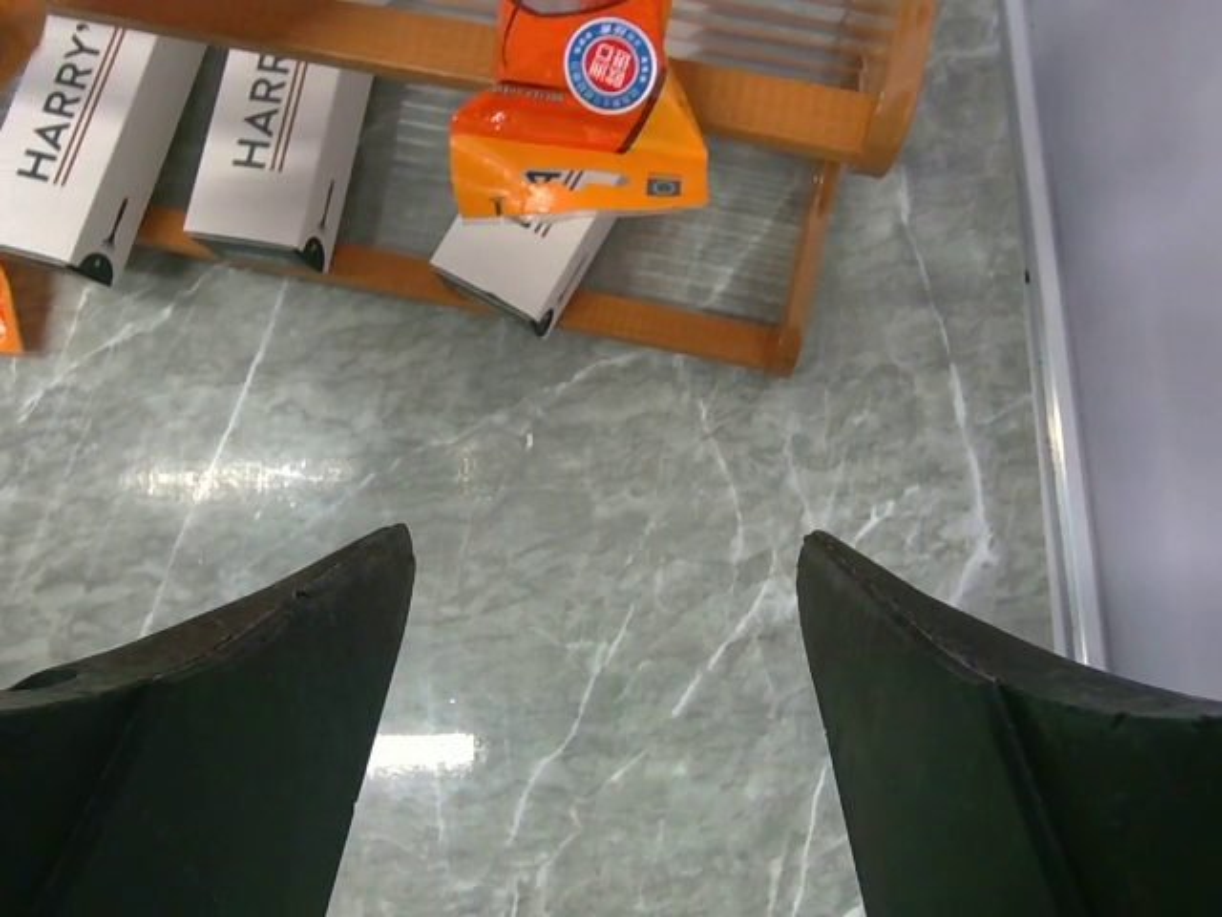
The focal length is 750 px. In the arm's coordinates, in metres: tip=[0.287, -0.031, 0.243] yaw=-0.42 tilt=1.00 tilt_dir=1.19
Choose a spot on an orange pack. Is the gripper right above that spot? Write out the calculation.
Orange pack: pixel (583, 128)
Going straight down, the gripper lands at: (644, 547)
Error right in the picture ≈ -0.010 m
Error up in the picture ≈ 0.116 m
Picture right, in the arm's axes = (cos(yaw), sin(yaw)) = (cos(-0.42), sin(-0.42)) = (0.913, -0.408)
Picture up, in the arm's axes = (-sin(yaw), cos(yaw)) = (0.408, 0.913)
Move = error right × picture right + error up × picture up = -0.010 × (0.913, -0.408) + 0.116 × (0.408, 0.913) = (0.038, 0.110) m
New position = tip + move = (0.287, -0.031) + (0.038, 0.110) = (0.325, 0.079) m
Distance to move = √(0.038² + 0.110²) = 0.116 m
Lined up (within 0.02 m)? 0.116 ≥ 0.02, so no
